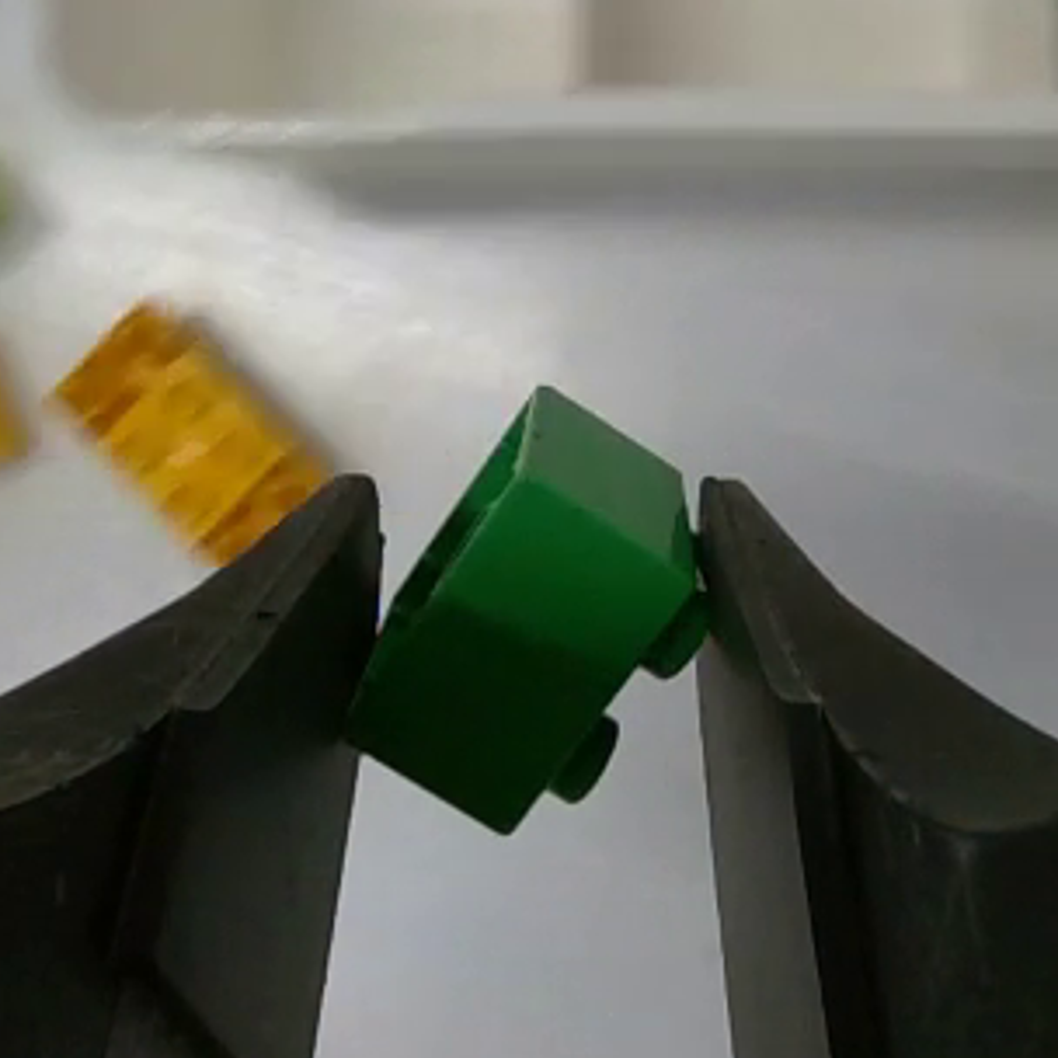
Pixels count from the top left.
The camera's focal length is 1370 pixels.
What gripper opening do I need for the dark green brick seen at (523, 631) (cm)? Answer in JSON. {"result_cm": 4.0}
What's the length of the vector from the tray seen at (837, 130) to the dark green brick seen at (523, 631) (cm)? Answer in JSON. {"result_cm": 11.9}
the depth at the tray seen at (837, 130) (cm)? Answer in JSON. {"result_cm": 21.4}
